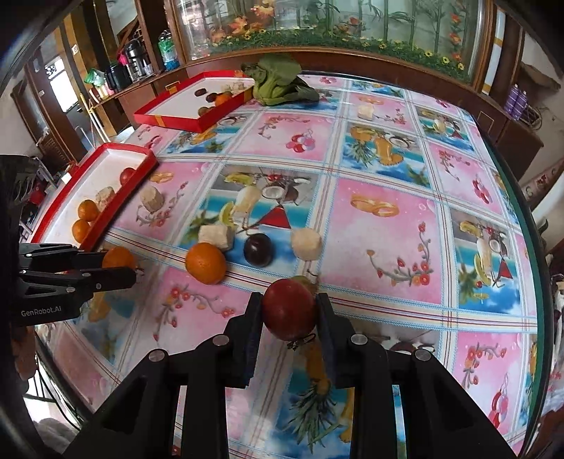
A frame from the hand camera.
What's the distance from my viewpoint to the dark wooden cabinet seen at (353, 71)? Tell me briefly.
About 84.3 cm.

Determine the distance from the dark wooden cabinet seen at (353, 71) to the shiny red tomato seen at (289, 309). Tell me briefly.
The distance is about 124.5 cm.

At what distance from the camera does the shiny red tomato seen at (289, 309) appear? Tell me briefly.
Estimated at 10.0 cm.

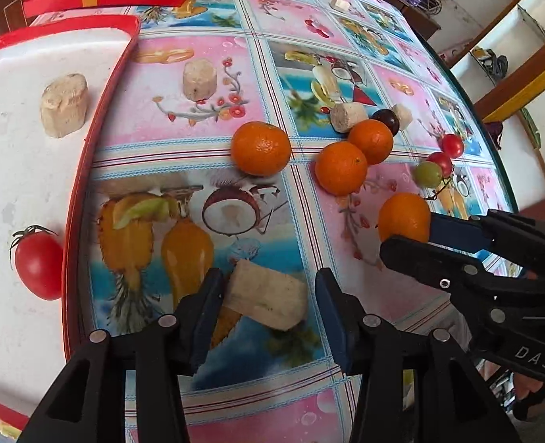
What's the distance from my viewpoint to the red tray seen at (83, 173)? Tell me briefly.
About 9.7 cm.

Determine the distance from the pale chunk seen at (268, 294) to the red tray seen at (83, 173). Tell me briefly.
The distance is about 11.3 cm.

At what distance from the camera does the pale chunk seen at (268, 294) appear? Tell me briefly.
Estimated at 11.3 cm.

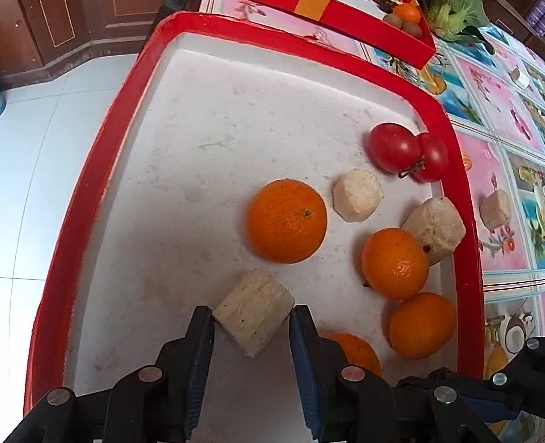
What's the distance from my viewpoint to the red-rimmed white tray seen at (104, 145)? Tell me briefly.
About 11.7 cm.

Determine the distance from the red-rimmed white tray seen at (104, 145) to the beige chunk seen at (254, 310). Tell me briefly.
The distance is about 9.2 cm.

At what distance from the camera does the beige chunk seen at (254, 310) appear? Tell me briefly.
Estimated at 10.9 cm.

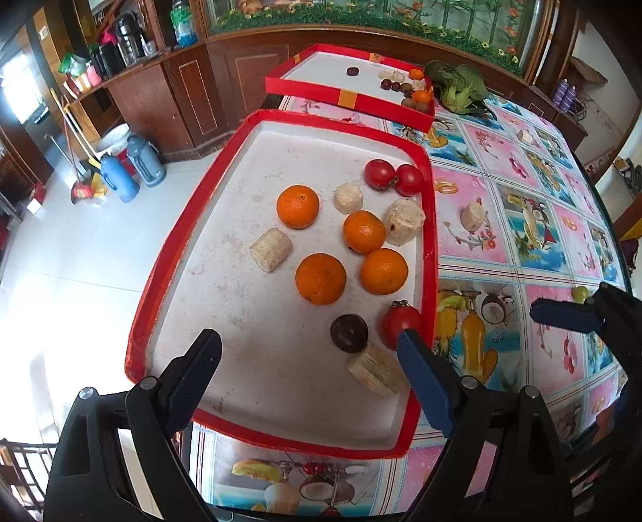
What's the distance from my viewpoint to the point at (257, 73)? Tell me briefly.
About 100.0 cm.

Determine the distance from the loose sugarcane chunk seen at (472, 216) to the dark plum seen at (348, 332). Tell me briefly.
The distance is about 17.8 cm.

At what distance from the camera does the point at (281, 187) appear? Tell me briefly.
Estimated at 23.1 cm.

